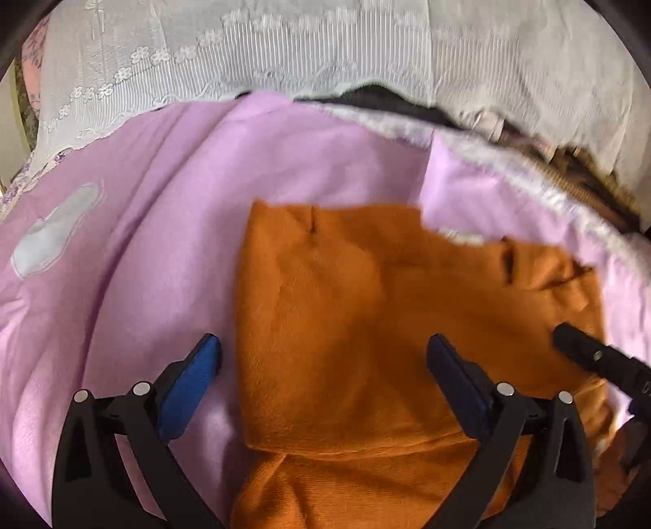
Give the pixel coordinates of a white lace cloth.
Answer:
(285, 53)

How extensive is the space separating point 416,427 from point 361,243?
0.358ft

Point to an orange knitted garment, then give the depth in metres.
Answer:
[366,317], 0.127 metres

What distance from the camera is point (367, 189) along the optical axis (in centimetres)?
21.5

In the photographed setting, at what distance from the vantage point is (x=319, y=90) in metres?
0.358

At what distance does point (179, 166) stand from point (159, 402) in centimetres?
19.2

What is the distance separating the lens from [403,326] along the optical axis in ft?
0.409

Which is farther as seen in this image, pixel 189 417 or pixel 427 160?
pixel 427 160

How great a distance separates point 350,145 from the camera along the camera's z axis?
0.256 m

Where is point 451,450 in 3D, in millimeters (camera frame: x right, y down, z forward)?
(63, 91, 87)

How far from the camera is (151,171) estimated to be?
7.01 inches

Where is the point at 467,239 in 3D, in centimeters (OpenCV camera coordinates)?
(12.6, -2.3, 19.4)

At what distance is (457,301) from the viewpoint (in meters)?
0.133

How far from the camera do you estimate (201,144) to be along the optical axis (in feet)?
0.631

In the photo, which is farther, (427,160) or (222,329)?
(427,160)

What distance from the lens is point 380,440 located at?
0.279ft

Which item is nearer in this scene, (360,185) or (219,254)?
(219,254)

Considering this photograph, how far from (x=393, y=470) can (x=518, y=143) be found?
1.784 feet

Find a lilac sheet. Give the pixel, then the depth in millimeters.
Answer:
(142, 244), 123 millimeters

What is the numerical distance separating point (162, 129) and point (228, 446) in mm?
374
